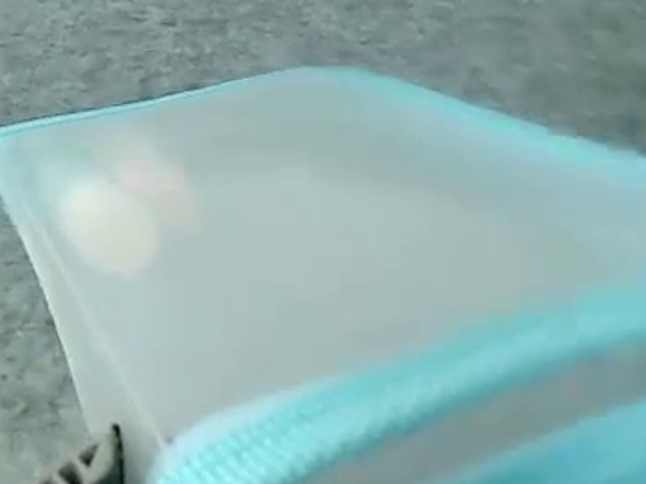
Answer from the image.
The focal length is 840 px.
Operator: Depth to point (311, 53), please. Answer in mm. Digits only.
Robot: 285
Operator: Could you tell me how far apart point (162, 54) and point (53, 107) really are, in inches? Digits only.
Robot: 1.6
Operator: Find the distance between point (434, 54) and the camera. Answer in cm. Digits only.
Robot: 28.3
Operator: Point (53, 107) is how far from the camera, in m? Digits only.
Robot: 0.271
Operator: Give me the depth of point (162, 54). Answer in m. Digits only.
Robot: 0.286
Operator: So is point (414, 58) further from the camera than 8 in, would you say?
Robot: yes
